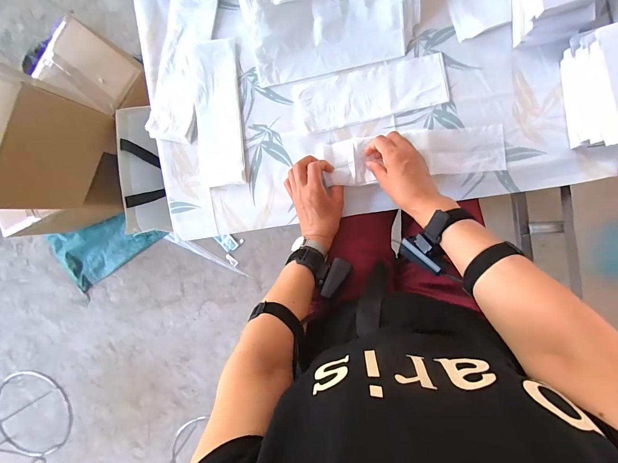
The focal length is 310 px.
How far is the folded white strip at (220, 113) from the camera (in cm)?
57.1
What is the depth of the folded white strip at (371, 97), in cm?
53.9
